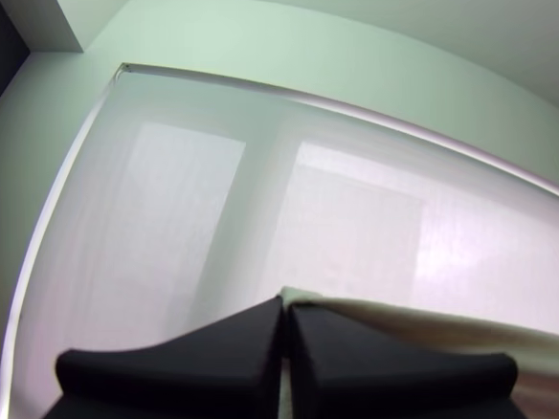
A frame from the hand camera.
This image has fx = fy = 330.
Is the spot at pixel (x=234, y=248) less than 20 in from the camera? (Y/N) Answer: N.
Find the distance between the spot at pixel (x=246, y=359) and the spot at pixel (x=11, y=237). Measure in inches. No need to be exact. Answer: 40
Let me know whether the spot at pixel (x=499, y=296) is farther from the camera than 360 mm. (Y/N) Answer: Y.
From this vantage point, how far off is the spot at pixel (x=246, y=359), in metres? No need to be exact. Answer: 0.05
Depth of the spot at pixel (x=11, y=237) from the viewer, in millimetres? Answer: 725
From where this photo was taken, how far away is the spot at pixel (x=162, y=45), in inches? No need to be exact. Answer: 37
